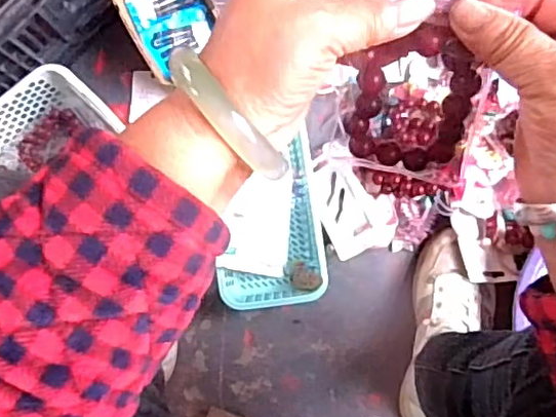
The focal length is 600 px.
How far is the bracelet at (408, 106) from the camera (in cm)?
30.6
